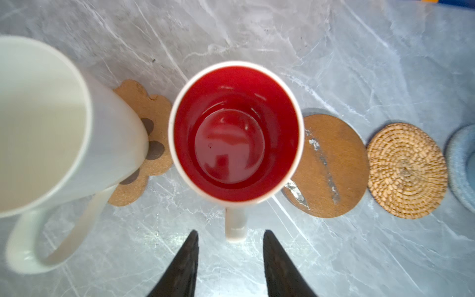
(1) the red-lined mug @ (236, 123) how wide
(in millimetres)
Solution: 83
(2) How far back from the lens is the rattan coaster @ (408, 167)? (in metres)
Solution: 0.202
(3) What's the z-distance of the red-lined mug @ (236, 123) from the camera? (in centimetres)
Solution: 18.0
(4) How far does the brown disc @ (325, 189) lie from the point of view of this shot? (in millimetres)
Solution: 185
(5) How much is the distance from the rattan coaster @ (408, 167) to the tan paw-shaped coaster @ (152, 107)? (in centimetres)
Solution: 31.0
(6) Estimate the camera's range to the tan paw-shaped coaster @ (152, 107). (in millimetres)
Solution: 185
